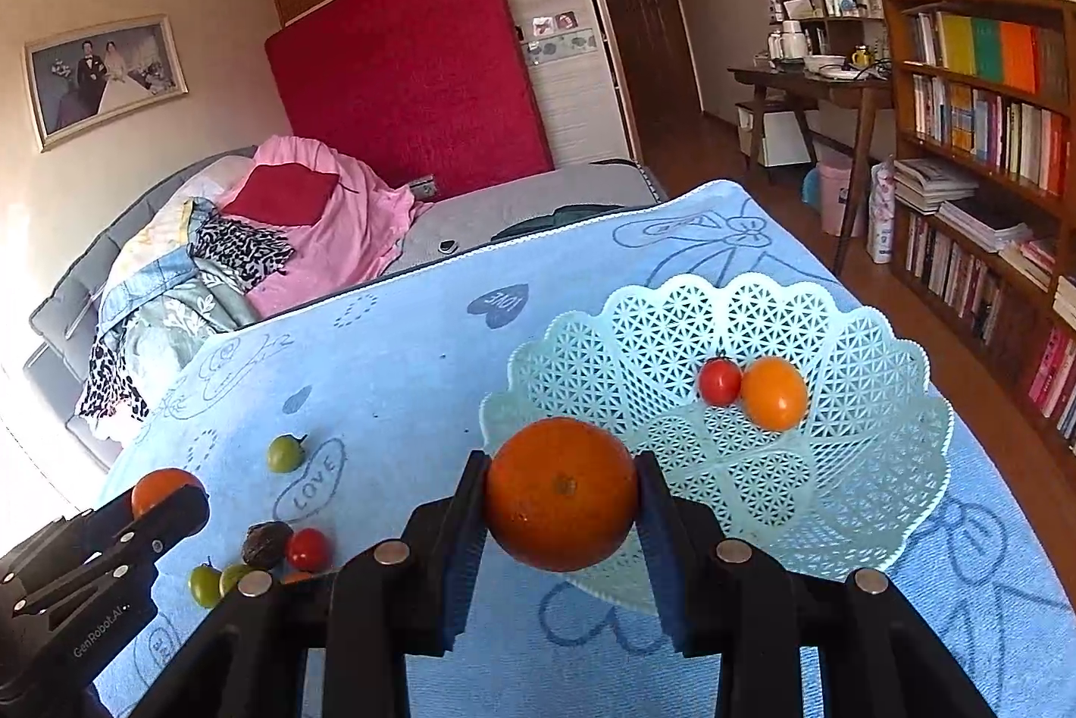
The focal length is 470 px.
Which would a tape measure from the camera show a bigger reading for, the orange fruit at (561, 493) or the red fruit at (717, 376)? The red fruit
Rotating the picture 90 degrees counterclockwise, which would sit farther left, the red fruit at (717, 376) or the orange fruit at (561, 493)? The red fruit
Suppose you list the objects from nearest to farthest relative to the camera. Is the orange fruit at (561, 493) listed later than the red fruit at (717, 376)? No
